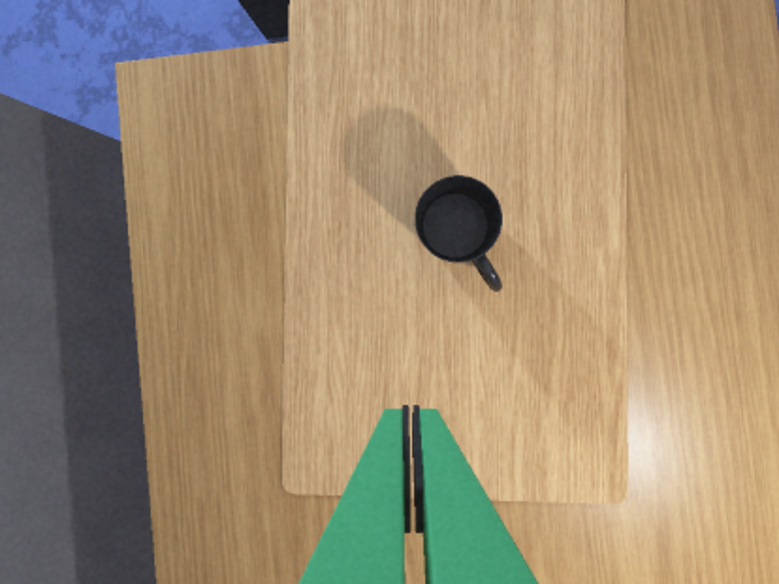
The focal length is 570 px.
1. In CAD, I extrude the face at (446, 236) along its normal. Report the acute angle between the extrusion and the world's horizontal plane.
Approx. 90°.
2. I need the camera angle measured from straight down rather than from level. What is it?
Approx. 5°.
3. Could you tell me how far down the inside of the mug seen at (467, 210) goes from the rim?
Approx. 7.5 centimeters.
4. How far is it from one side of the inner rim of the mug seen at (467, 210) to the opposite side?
Approx. 7.0 centimeters.
